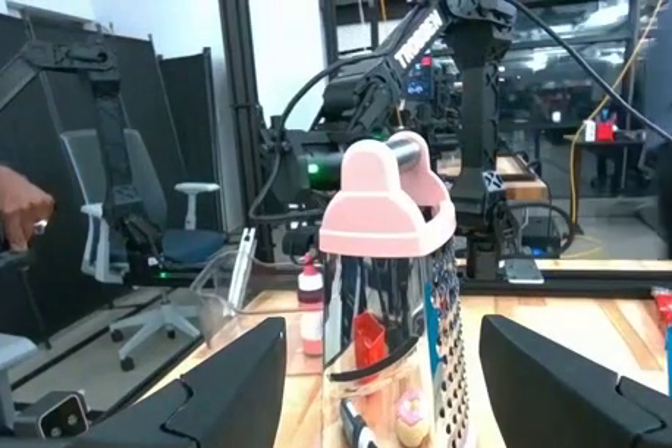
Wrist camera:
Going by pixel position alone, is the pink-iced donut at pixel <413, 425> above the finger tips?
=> No.
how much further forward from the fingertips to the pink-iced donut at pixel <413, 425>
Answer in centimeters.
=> Approx. 17.3 centimeters.
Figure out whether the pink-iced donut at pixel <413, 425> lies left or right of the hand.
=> Right.
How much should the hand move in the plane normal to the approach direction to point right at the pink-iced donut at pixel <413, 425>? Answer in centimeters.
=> 3.3 centimeters to the right, 16.7 centimeters down.
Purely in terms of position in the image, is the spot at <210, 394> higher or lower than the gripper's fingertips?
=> Lower.
